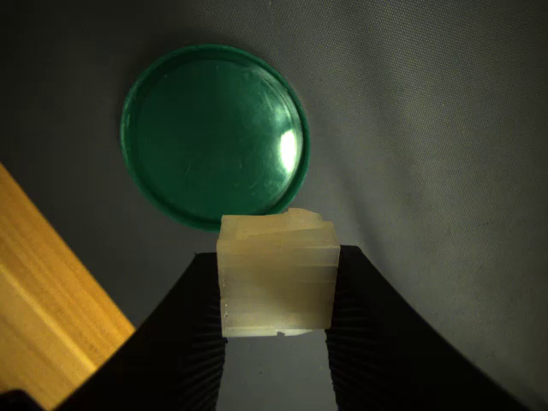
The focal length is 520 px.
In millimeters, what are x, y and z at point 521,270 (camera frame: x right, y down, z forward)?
(153, 39, 325)

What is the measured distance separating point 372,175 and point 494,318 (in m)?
0.13

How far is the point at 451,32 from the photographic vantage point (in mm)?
270

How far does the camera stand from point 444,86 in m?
0.28

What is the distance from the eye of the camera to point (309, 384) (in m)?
0.35

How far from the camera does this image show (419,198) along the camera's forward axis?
0.994 feet

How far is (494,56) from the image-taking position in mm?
276

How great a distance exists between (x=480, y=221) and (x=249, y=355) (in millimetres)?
168

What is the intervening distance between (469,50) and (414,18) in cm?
3.4

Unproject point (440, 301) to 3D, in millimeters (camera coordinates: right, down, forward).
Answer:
(105, 60, 331)

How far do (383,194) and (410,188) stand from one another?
0.052 ft

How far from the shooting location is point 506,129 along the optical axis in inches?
11.49

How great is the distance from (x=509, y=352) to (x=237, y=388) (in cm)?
18.3

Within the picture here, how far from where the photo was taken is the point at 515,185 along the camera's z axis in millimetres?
304

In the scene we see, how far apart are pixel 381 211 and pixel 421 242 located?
33mm

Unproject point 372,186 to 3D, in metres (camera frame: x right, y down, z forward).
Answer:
(0.056, -0.012, 0.299)

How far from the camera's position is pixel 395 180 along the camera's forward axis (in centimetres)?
29.8

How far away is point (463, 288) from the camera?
0.33m
